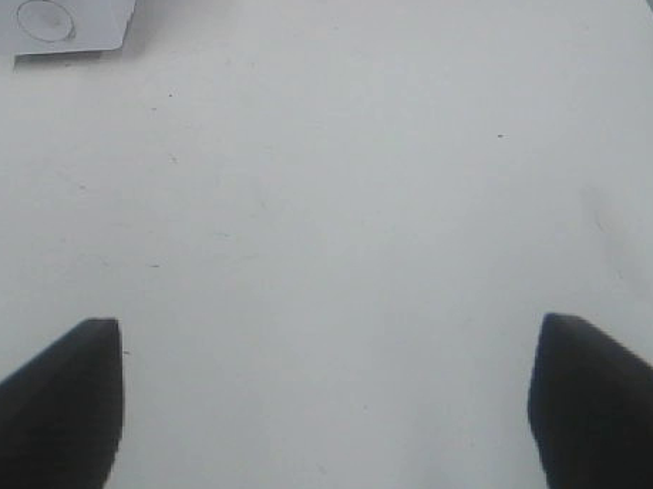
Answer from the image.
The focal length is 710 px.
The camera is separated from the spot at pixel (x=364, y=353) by 384 mm.
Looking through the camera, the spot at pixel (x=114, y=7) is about 482 mm away.
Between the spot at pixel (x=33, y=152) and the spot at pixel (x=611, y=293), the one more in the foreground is the spot at pixel (x=611, y=293).
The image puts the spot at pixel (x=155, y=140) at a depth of 475 mm.
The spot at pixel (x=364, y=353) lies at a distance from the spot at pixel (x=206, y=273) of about 104 mm.
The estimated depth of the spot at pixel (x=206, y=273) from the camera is 416 mm.
